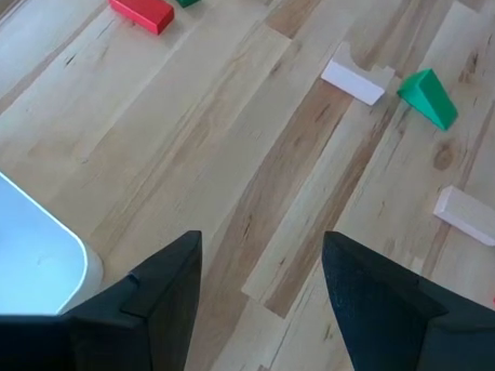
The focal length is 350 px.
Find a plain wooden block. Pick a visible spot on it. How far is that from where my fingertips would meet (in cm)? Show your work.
Where the fingertips would meet: pixel (268, 249), depth ≈ 11.0 cm
Plain wooden block: pixel (463, 211), depth ≈ 32.5 cm
Forward = object depth - fingertip depth = 32.5 - 11.0 = 21.5 cm
Right of the fingertips ≈ 20.3 cm
Down from the fingertips ≈ 0.3 cm
Distance = √(forward² + right² + down²) = √(21.5² + 20.3² + 0.3²) = 29.6 cm
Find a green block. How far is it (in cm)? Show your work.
Location: (422, 92)
Opposite edges: (410, 77), (454, 120)
Apparent size = √((454 - 410)² + (120 - 77)²) = 62 px
Real size ≈ 6.5 cm
Depth = focal length · real size / apparent size = 350 · 6.5 / 62 = 36.7 cm
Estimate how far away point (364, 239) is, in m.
0.321
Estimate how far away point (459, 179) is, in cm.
35.0
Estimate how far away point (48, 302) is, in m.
0.276
